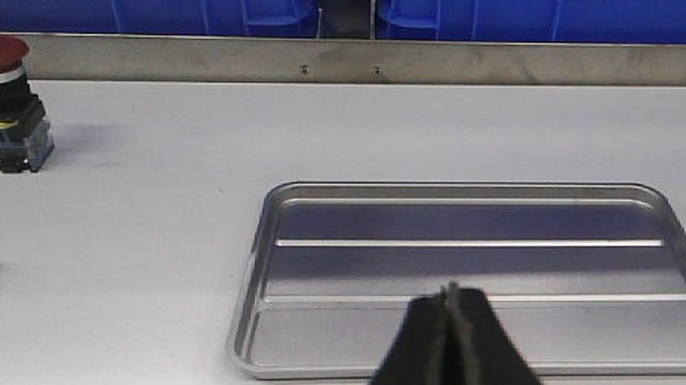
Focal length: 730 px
Question: If we only count the gripper's forward direction, how far is the grey tray at pixel (596, 283) from the fingertips?
Answer: 23.4 centimeters

